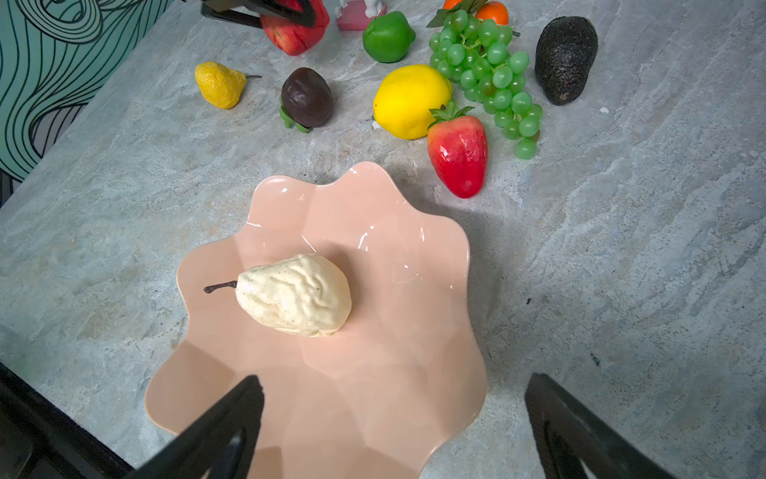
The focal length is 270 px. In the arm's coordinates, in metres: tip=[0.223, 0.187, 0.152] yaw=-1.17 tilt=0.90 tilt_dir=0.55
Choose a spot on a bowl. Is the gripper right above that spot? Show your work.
Bowl: at (414, 373)
Where the gripper would land: (420, 375)
Gap right in the image ≈ -0.004 m
Gap up in the image ≈ 0.001 m
Image right, in the arm's axes = (cos(yaw), sin(yaw)) = (cos(-1.17), sin(-1.17)) = (0.390, -0.921)
Image up, in the arm's axes = (-sin(yaw), cos(yaw)) = (0.921, 0.390)
Move = gap right * image right + gap up * image up = -0.004 * (0.390, -0.921) + 0.001 * (0.921, 0.390) = (-0.001, 0.004) m
New position = tip + move = (0.223, 0.187) + (-0.001, 0.004) = (0.222, 0.191) m
Length of the move = sqrt((-0.001)^2 + 0.004^2) = 0.004 m
Lined up (within 0.02 m)? 0.004 < 0.02, so yes
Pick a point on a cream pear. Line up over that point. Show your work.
Cream pear: at (296, 294)
Where the gripper would land: (420, 375)
Gap right in the image ≈ -0.087 m
Gap up in the image ≈ 0.052 m
Image right, in the arm's axes = (cos(yaw), sin(yaw)) = (cos(-1.17), sin(-1.17)) = (0.390, -0.921)
Image up, in the arm's axes = (-sin(yaw), cos(yaw)) = (0.921, 0.390)
Move = gap right * image right + gap up * image up = -0.087 * (0.390, -0.921) + 0.052 * (0.921, 0.390) = (0.014, 0.100) m
New position = tip + move = (0.223, 0.187) + (0.014, 0.100) = (0.237, 0.287) m
Length of the move = sqrt(0.014^2 + 0.100^2) = 0.101 m
Lined up before moving (within 0.02 m)? 0.101 >= 0.02, so no
